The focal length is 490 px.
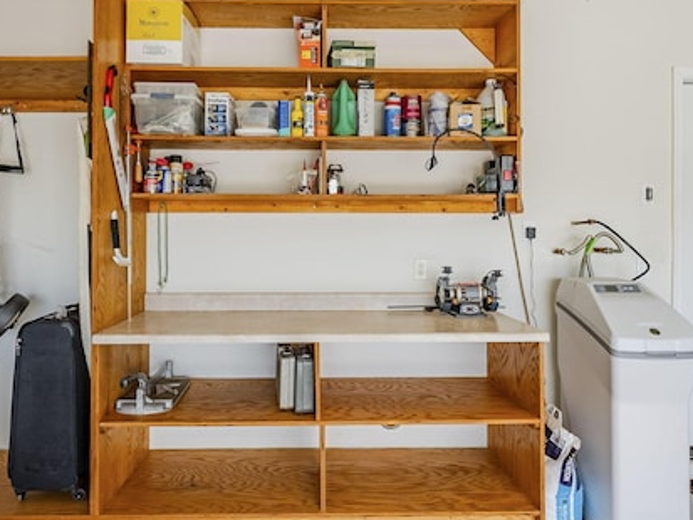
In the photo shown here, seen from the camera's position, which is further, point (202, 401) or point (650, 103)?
point (650, 103)

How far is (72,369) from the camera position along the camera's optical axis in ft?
6.13

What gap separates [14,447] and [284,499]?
1.10m

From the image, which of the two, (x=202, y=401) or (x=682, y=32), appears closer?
(x=202, y=401)

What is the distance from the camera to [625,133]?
265cm

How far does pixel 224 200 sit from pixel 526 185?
1.55 metres

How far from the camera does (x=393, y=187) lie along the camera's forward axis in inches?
100

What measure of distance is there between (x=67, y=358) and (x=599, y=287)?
87.7 inches

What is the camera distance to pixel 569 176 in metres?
2.63

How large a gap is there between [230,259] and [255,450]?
0.99 metres

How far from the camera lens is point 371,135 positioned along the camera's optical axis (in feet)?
7.39

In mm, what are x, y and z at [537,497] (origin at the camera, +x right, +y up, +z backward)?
(739, -923, -2005)

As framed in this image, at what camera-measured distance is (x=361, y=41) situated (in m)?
2.47

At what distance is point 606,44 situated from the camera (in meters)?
2.63

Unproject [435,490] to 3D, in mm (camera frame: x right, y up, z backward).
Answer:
(370, -976, -2151)

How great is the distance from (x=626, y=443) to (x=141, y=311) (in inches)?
85.5

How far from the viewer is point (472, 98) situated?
8.18 feet

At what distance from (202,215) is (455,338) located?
1381 mm

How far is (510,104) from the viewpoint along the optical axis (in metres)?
2.35

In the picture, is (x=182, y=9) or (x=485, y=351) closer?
(x=182, y=9)

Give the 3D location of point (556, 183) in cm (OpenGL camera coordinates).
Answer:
(108, 40, -263)

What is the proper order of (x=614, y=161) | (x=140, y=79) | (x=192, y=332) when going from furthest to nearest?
(x=614, y=161) > (x=140, y=79) > (x=192, y=332)

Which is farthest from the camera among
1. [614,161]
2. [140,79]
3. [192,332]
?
[614,161]
